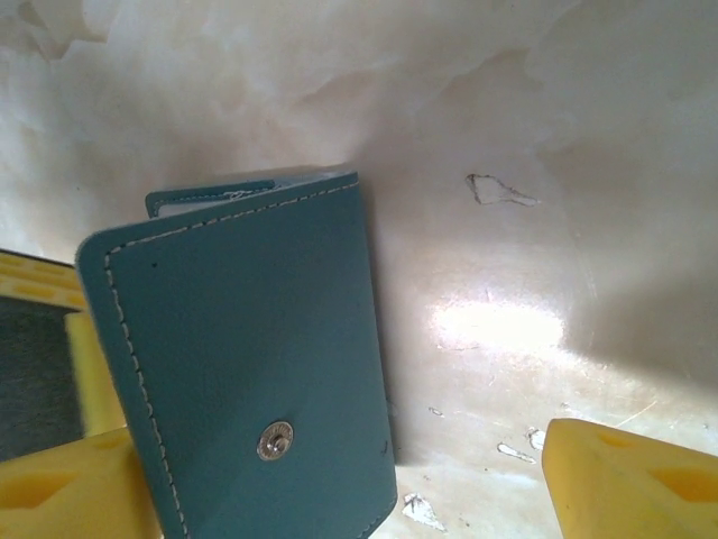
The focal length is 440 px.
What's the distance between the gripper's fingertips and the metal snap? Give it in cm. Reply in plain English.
About 2.2 cm straight-line.
